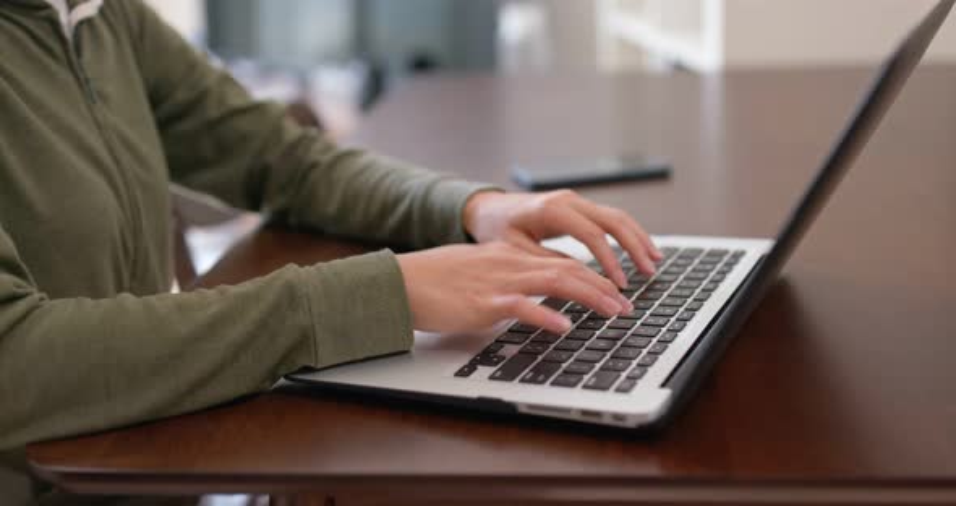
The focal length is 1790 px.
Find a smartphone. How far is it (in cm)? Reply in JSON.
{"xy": [588, 172], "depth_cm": 177.7}
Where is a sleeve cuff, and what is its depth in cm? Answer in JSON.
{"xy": [358, 308], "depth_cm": 120.8}
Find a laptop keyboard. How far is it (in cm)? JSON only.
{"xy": [611, 336], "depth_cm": 121.8}
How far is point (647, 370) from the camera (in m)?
1.15
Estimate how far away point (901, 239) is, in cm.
147.7
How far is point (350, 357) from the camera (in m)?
1.20
